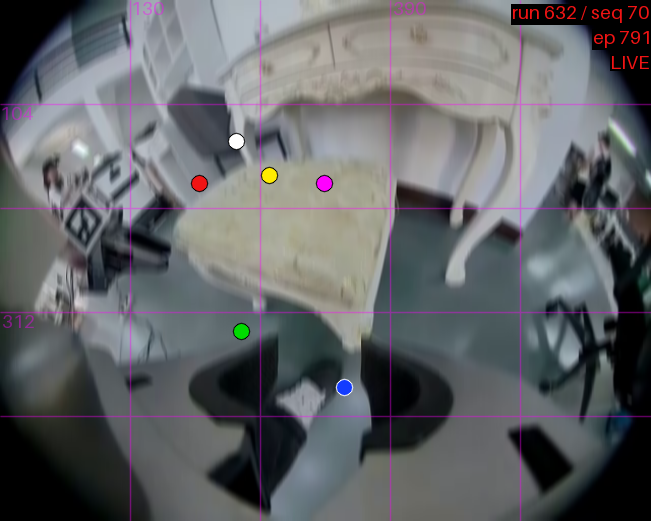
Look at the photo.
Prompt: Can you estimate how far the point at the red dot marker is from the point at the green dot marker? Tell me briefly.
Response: 38.6 inches or so.

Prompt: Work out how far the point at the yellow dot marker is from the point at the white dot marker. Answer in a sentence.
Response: The distance is about 24.7 inches.

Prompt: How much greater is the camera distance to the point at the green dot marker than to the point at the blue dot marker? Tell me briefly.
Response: Looks like 5.1 inches.

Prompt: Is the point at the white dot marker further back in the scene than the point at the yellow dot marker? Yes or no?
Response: Yes

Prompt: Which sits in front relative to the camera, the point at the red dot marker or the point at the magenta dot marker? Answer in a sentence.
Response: The point at the magenta dot marker is closest.

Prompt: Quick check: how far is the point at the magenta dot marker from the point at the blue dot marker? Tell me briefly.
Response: Approximately 20.2 inches.

